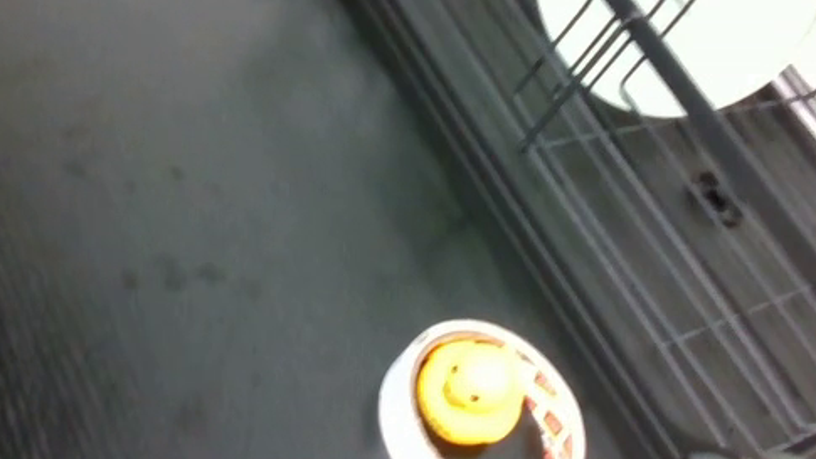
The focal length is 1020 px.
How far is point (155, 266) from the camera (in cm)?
43.9
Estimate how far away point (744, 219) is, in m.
0.623
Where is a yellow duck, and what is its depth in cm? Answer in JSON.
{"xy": [471, 394], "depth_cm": 43.6}
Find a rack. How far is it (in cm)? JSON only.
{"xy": [715, 286], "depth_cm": 58.0}
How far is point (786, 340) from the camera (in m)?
0.582
